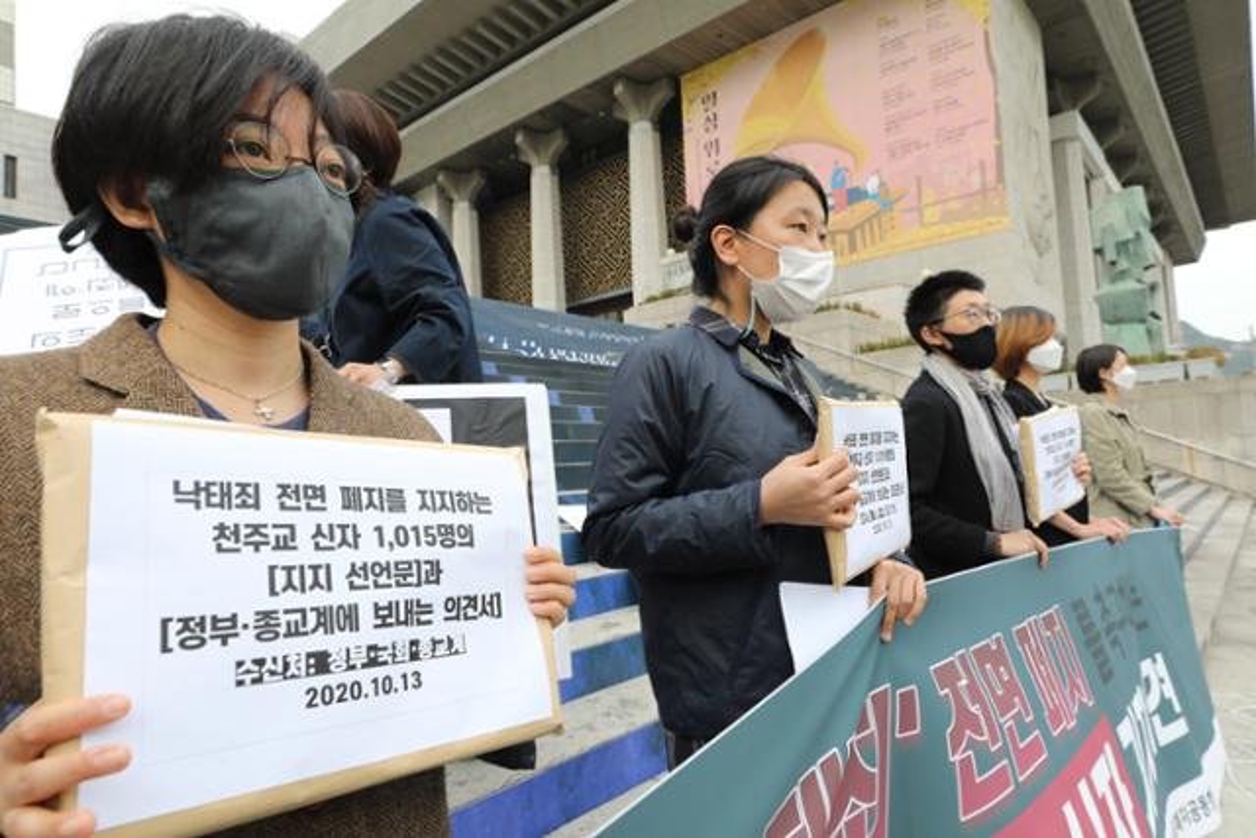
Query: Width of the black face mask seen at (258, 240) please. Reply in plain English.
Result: From the image, the width of the black face mask seen at (258, 240) is estimated at 15.2 centimetres.
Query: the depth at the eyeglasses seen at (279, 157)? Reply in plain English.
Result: Measured from the camera, the eyeglasses seen at (279, 157) is 68.6 centimetres away.
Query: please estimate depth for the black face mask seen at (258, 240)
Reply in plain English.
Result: The black face mask seen at (258, 240) appears at a camera distance of 66.6 centimetres.
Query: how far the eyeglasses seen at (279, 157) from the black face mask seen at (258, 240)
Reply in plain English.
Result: A string stretched from the eyeglasses seen at (279, 157) to the black face mask seen at (258, 240) would measure 7.4 centimetres.
